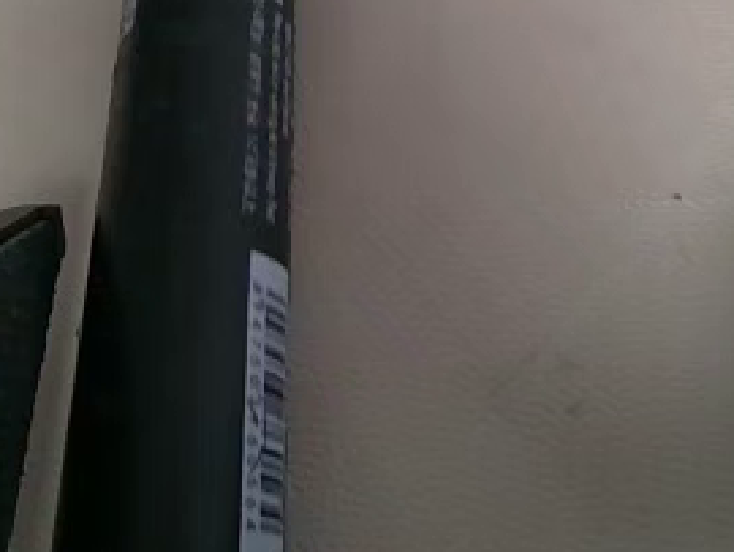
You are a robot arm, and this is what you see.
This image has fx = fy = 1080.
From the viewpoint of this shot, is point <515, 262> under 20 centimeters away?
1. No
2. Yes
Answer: 2. Yes
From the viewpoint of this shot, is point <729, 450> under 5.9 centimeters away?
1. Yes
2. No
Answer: 2. No
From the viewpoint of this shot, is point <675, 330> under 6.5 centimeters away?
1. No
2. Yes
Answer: 1. No
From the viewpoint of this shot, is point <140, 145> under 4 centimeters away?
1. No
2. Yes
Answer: 1. No
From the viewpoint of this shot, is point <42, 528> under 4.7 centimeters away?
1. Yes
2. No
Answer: 2. No
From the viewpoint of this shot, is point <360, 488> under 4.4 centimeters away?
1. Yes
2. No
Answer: 2. No
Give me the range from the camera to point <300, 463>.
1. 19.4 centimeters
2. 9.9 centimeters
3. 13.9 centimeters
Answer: 2. 9.9 centimeters
